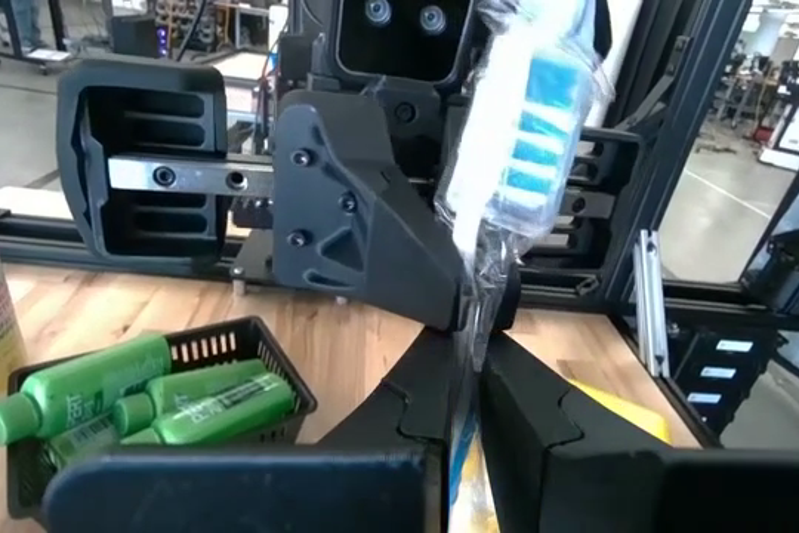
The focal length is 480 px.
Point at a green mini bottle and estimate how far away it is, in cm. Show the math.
Position in the image: (67, 394)
Edge pixels: (64, 362), (89, 419)
Apparent span = sqrt((89 - 64)^2 + (419 - 362)^2) = 62 px
Physical span: about 3.5 cm
Depth = focal length * physical span / apparent span = 480 * 3.5 / 62 = 27.1 cm
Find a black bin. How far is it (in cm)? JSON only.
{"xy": [238, 339], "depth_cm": 36.8}
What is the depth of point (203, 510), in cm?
3.6
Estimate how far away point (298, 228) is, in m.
0.14
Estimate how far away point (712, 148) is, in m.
4.74
